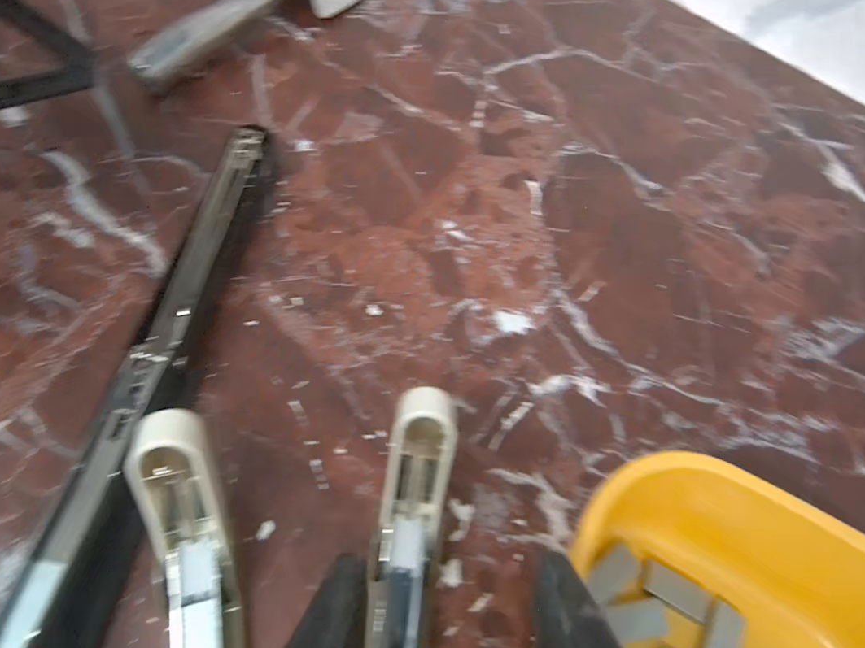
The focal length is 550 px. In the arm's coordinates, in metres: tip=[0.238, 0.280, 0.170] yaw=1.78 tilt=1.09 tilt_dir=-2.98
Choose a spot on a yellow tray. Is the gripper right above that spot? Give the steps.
Yellow tray: at (863, 633)
Spot straight below the gripper: (404, 637)
Gap right in the picture ≈ 0.190 m
Gap up in the picture ≈ 0.001 m
Picture right, in the arm's axes = (cos(yaw), sin(yaw)) = (cos(1.78), sin(1.78)) = (-0.208, 0.978)
Picture up, in the arm's axes = (-sin(yaw), cos(yaw)) = (-0.978, -0.208)
Move = gap right × picture right + gap up × picture up = 0.190 × (-0.208, 0.978) + 0.001 × (-0.978, -0.208) = (-0.040, 0.186) m
New position = tip + move = (0.238, 0.280) + (-0.040, 0.186) = (0.198, 0.466) m
Length of the move = √((-0.040)² + 0.186²) = 0.190 m
Lined up (within 0.02 m)? 0.190 ≥ 0.02, so no
